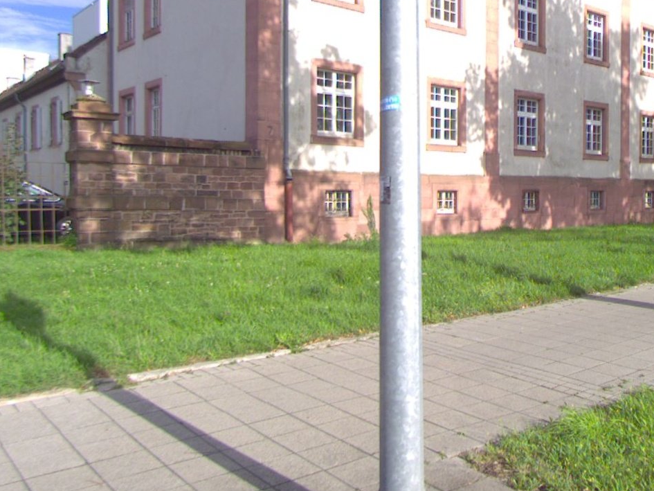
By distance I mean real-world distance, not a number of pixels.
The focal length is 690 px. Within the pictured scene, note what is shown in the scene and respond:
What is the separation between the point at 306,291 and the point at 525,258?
4.29 m

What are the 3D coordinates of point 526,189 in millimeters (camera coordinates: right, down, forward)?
(6390, -1701, 21364)

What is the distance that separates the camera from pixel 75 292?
8262 millimetres

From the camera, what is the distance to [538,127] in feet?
71.0

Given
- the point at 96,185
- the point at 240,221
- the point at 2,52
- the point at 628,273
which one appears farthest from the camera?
the point at 2,52

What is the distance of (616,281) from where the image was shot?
9.39 metres

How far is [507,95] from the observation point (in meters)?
20.5

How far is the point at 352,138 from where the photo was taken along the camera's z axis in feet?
56.7

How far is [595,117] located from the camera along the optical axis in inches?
921

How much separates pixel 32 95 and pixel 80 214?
22203 mm

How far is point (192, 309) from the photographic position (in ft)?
24.5

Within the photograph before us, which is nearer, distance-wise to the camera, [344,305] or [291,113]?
[344,305]

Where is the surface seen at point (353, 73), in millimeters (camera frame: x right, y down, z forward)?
(678, -4219, 17413)

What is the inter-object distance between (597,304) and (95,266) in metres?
6.66

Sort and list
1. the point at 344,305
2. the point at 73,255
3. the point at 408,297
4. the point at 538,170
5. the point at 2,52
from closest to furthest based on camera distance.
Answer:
the point at 344,305
the point at 408,297
the point at 73,255
the point at 538,170
the point at 2,52

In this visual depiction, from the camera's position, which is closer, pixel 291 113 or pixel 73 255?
pixel 73 255

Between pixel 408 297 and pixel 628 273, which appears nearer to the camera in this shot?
pixel 408 297

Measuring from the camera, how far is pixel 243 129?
16469 mm

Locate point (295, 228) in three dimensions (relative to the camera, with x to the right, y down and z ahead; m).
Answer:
(-0.71, -0.38, 16.52)

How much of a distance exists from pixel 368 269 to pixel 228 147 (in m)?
6.98

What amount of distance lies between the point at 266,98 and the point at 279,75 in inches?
25.9

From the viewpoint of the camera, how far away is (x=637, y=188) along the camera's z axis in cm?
2481

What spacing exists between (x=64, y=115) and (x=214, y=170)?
300cm
